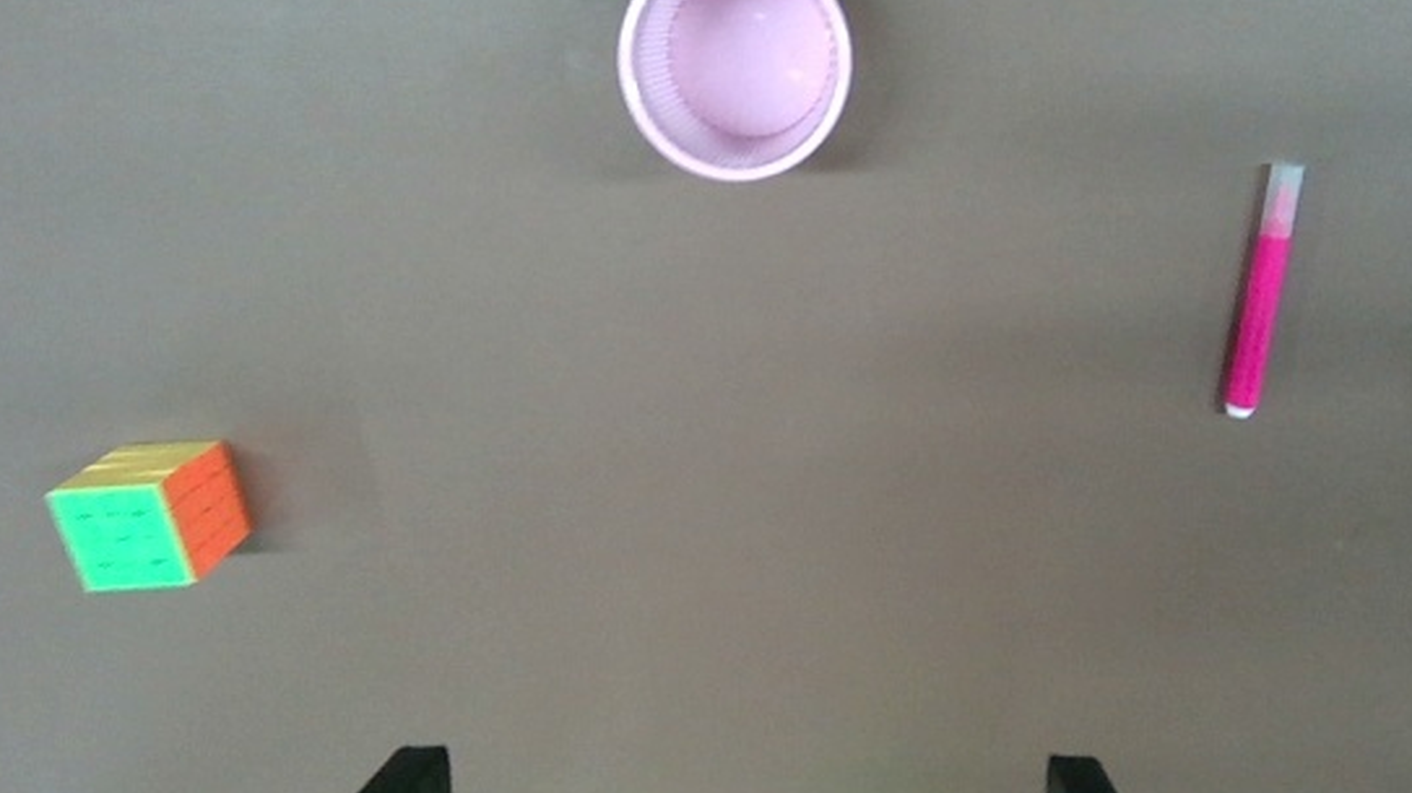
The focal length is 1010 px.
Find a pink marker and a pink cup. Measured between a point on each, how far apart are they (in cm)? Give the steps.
Pink marker: at (1252, 352), depth ≈ 52.2 cm
Pink cup: at (737, 32), depth ≈ 46.6 cm
Gap in the image plane ≈ 30.0 cm
Depth gap = 52.2 − 46.6 = 5.6 cm
Distance = √(gap in the image plane² + depth gap²) = √(30.0² + 5.6²) = 30.5 cm
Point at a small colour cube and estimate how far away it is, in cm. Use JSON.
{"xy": [146, 521], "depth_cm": 51.1}
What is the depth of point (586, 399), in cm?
54.6
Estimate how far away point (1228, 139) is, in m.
0.49
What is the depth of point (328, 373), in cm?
54.2
